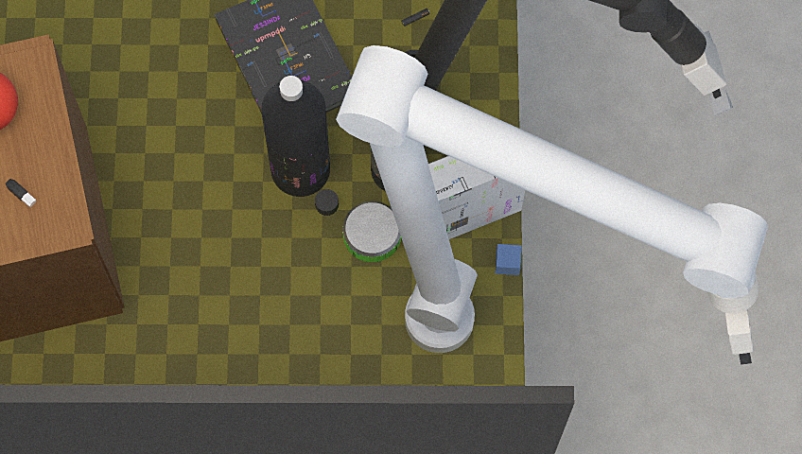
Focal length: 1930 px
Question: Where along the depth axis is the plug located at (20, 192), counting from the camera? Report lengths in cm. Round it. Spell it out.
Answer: two hundred fifty centimetres

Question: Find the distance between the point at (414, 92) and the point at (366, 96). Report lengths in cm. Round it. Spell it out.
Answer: six centimetres

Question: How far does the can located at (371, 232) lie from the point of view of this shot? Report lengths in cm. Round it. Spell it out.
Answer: two hundred seventy-nine centimetres

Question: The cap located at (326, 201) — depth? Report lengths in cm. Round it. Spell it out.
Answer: two hundred eighty-two centimetres

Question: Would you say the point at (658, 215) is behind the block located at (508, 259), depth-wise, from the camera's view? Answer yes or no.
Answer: no

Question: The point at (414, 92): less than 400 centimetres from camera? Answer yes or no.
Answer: yes

